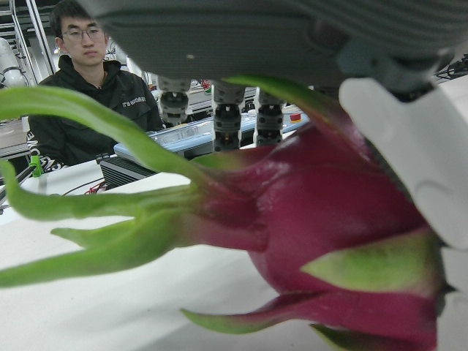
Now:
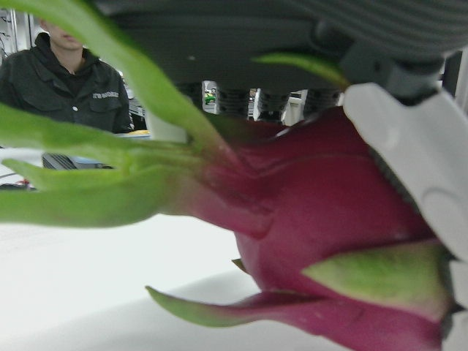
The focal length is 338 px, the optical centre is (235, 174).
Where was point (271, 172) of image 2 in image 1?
moved
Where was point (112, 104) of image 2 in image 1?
[142, 109]
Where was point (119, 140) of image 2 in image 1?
moved
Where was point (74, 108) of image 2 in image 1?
hidden
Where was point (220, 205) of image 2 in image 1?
moved
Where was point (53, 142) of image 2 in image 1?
moved
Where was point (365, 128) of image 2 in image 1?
moved
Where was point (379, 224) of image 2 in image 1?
moved
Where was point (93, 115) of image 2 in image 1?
hidden
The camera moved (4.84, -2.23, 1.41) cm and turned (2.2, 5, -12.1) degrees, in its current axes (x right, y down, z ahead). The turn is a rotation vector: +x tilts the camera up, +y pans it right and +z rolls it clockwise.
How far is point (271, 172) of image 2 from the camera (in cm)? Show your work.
Same point in image 1: it moved, so can't triangulate
Depth ≈ 10.1 cm
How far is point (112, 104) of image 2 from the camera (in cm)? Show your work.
Same point in image 1: (142, 109)
Lens distortion: small
Corrected for the turn = (142, 109) rotated by (-2.2, -5, 12.1) degrees = (125, 99)
Parallax in x = 125 - 112 = 13 px
Pixels from centre = 125 - 235 = -110 px
Depth = (focal length · move right - pixels from centre · move ahead) / parallax = (338 · 4.84 - (-110) · 1.41) / 13 = (1635.92 - (-155.1)) / 13 = 1791.02 / 13 = 137.8 cm
